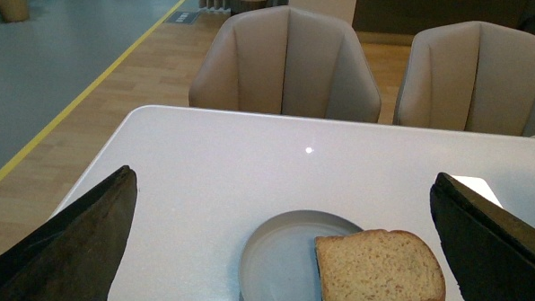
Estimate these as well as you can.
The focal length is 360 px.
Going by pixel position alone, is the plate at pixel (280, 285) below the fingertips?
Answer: Yes.
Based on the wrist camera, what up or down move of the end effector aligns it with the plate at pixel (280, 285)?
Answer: 34.5 cm down.
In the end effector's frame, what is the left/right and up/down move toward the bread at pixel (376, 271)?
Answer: 14.1 cm to the right; 30.8 cm down.
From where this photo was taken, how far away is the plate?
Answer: 44.2 cm.
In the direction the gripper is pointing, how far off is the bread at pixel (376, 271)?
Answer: 18.7 cm.
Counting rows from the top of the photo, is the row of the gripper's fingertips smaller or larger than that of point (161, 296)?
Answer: Smaller.
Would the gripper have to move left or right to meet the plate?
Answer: Right.
